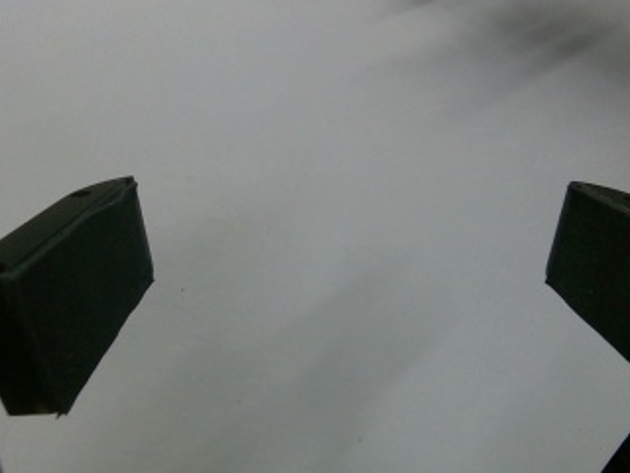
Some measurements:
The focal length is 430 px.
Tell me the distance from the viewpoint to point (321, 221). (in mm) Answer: 212 mm.
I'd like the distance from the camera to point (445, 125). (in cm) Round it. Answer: 26 cm.
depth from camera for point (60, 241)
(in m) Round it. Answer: 0.07 m.
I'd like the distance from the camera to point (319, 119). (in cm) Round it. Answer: 26 cm.
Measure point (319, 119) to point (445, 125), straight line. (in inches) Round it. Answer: 3 in.
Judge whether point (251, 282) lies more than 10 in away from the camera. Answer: No.
